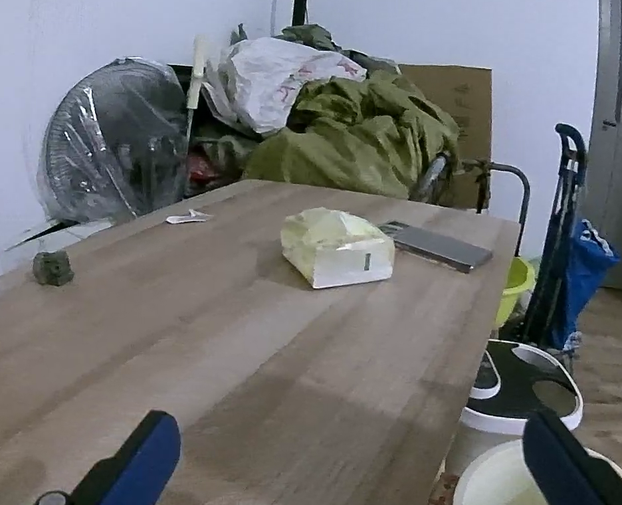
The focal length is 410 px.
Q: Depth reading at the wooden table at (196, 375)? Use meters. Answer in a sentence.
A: The camera depth at the wooden table at (196, 375) is 0.285 m.
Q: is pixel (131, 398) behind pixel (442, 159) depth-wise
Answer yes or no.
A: no
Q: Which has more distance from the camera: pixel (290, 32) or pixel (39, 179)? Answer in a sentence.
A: Of the two, pixel (39, 179) and pixel (290, 32), the farther is pixel (290, 32).
